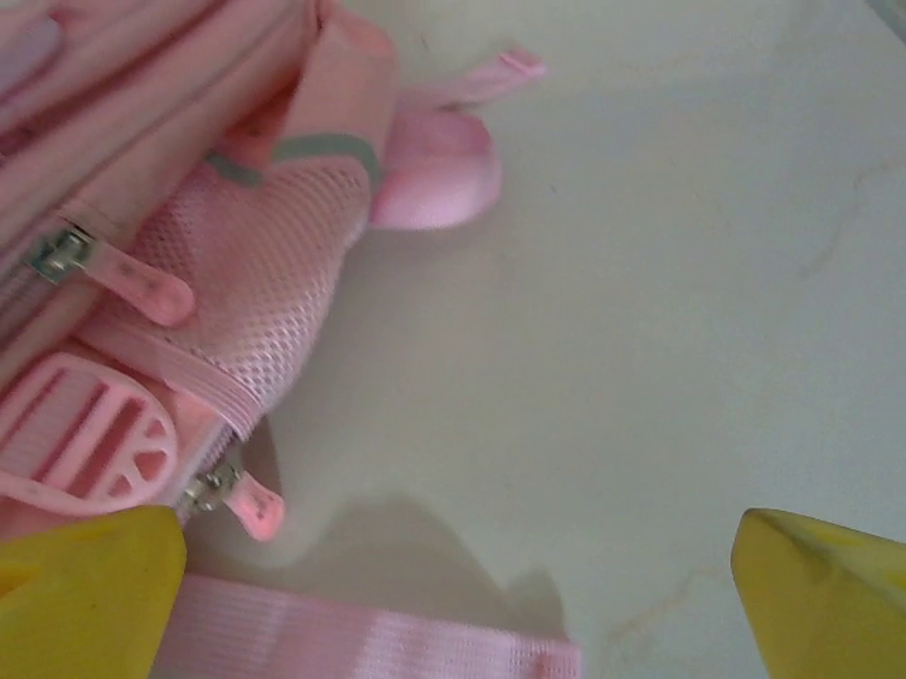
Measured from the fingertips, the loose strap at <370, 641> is 8.1cm away.
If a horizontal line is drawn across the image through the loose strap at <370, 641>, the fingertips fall above it.
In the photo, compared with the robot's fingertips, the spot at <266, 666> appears lower.
